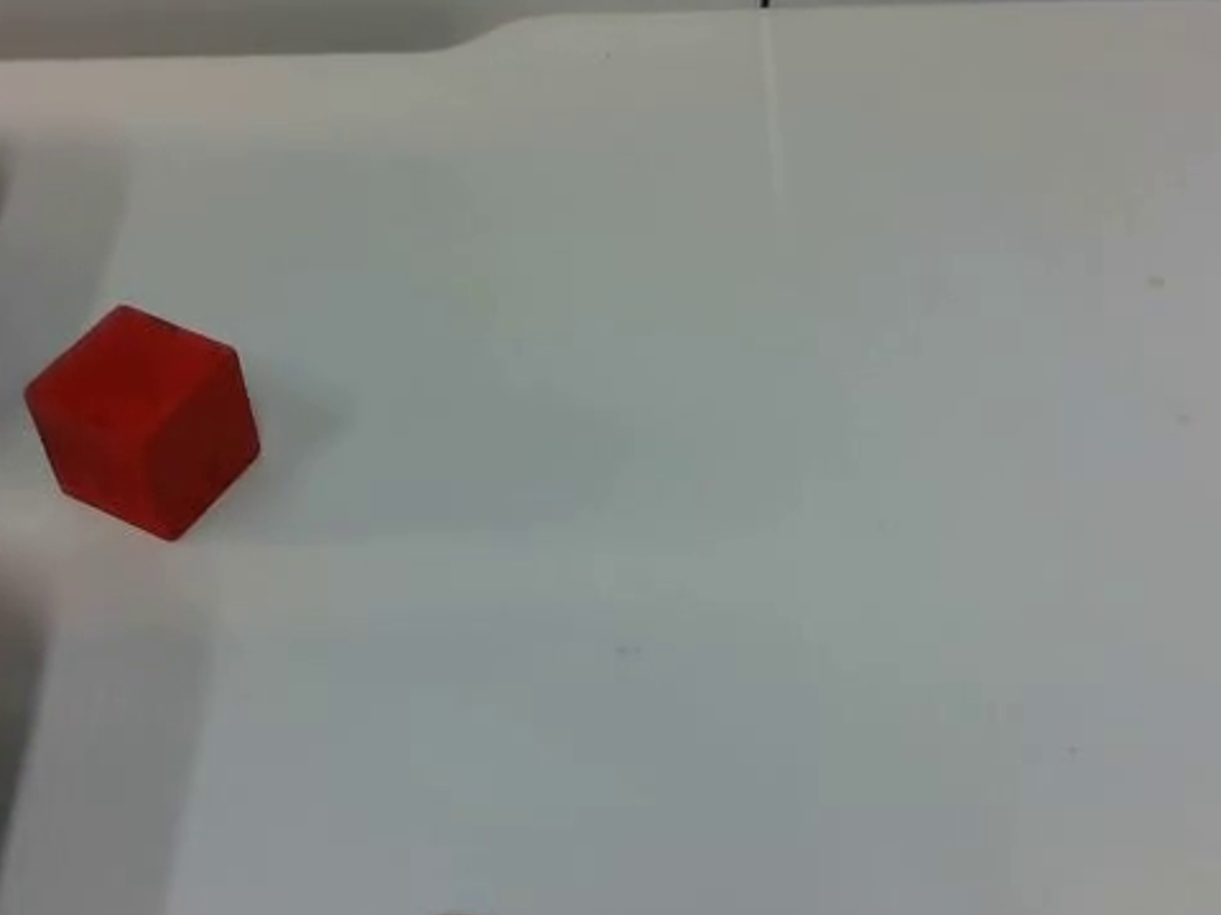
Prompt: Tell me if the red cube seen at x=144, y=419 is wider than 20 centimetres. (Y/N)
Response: N

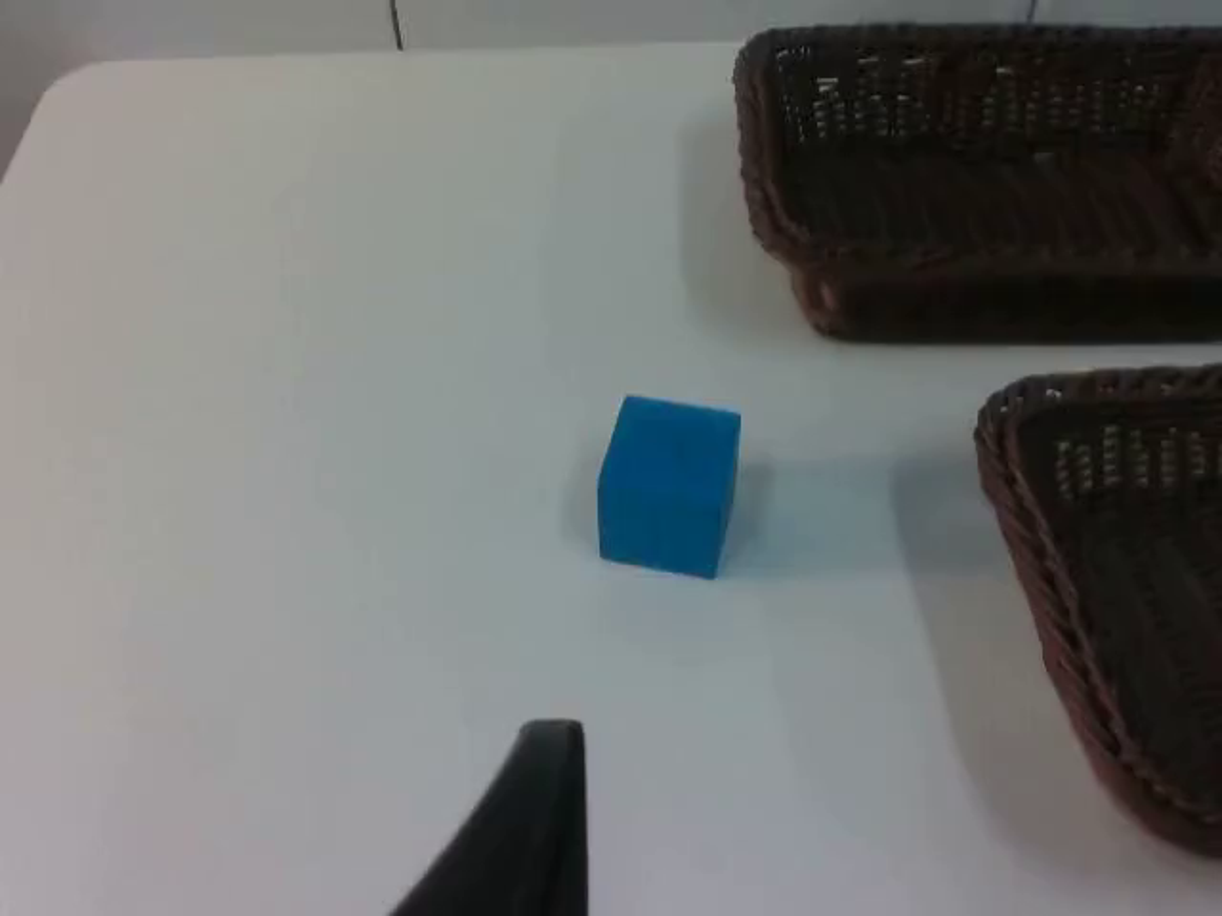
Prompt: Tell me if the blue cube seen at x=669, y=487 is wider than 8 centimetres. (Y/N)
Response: N

